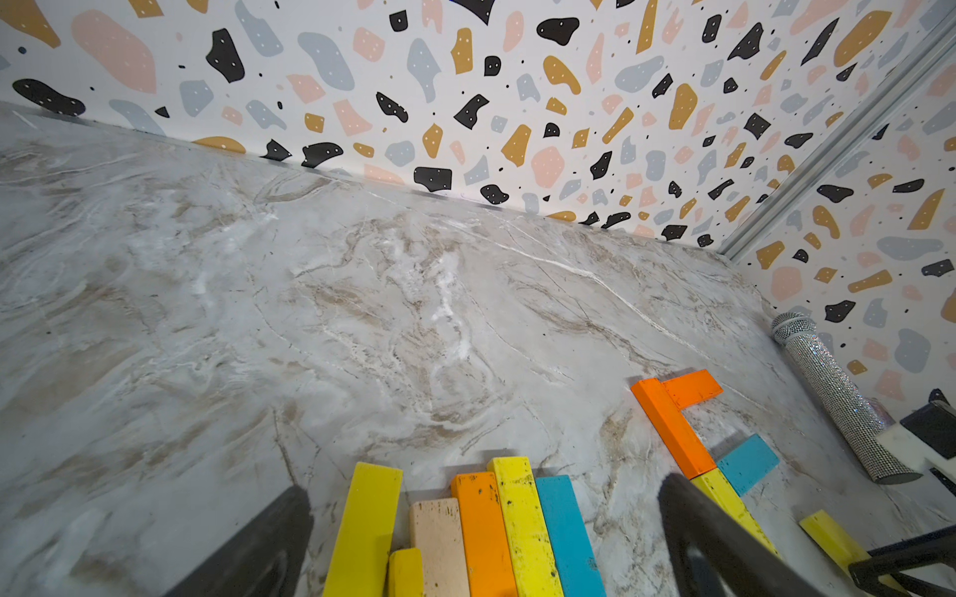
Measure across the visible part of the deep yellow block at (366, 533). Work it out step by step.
Actual size ≈ 2.9 cm
Opposite edges: (339, 528), (391, 539)
Size in the image = √((391 − 339)² + (539 − 528)²) = 53 px
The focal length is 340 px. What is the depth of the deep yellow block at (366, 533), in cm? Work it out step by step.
Depth = focal length × actual size / size in the image = 340 × 2.9 / 53 = 18.6 cm
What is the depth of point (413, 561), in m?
0.175
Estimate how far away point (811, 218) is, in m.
0.623
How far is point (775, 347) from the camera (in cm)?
51.7
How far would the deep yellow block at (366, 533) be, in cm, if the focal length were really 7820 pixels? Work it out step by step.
Depth = focal length × actual size / size in the image = 7820 × 2.9 / 53 = 427.9 cm
